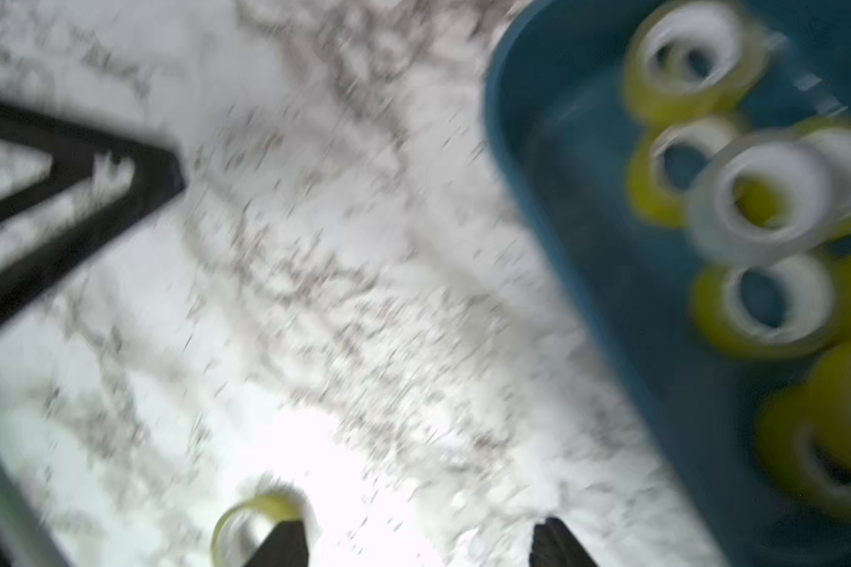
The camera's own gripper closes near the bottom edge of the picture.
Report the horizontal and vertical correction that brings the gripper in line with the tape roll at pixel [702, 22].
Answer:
right: 12.3 centimeters, up: 11.2 centimeters
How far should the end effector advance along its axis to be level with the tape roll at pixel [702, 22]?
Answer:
approx. 15.8 centimeters
